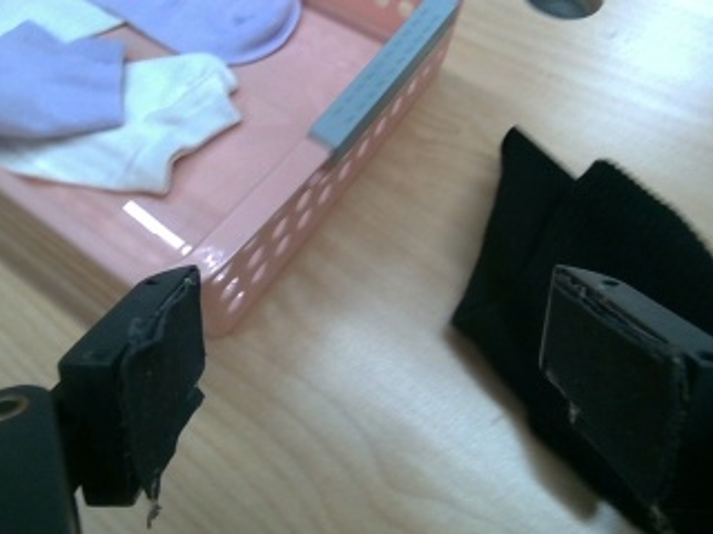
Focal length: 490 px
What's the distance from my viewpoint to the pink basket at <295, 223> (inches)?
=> Approximately 7.6 inches.
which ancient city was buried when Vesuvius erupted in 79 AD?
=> Pompeii
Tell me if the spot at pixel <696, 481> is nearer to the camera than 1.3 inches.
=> Nope.
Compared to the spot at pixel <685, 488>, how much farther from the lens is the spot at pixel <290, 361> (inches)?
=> Approximately 5.3 inches.
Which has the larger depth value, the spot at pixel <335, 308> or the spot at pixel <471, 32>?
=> The spot at pixel <471, 32>.
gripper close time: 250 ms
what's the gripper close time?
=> 250 ms
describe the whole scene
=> A wrist or gripper camera looks down at a light wood-grain surface, with dark gripper fingers at the lower left and right. A pink basket with perforated sides and a grey-blue strip on its rim sits at the upper left, holding white and lavender cloth items that look like socks. A folded black cloth item, probably a sock, lies on the right, partly behind the right finger.
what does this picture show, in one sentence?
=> Two dark gripper fingers over a wooden surface, with a black fabric item on the right and a pink basket of white and purple cloth items at the upper left.
